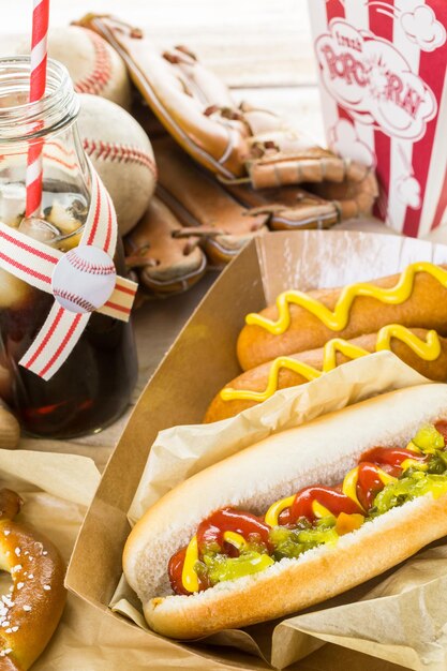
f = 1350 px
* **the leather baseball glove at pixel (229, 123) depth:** 85.1 cm.
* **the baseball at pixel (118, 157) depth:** 76.6 cm.
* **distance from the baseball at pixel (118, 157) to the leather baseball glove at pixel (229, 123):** 11.1 cm.
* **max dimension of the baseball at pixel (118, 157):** 7.5 cm.
